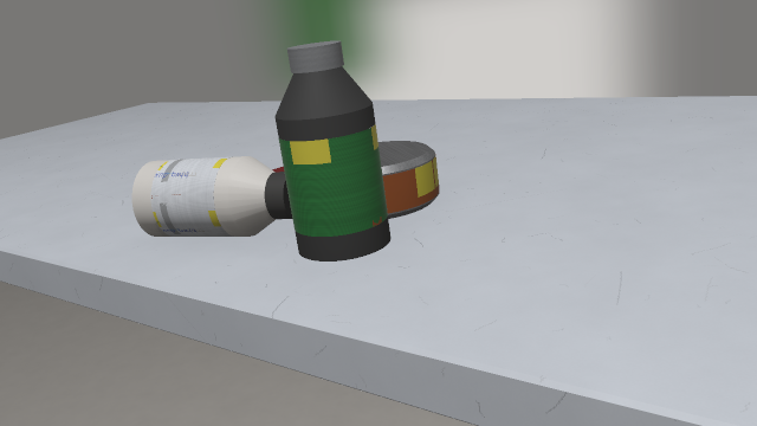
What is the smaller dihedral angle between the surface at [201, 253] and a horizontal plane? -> 0°.
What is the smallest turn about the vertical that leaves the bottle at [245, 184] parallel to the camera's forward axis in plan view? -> 68°.
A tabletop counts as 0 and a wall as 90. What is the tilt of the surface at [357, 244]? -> 90°.
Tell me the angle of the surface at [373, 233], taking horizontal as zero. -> 90°.
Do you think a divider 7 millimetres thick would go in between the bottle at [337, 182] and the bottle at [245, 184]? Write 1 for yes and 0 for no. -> 1
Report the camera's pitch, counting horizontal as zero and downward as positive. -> 17°.
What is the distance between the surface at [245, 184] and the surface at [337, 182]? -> 79 millimetres.
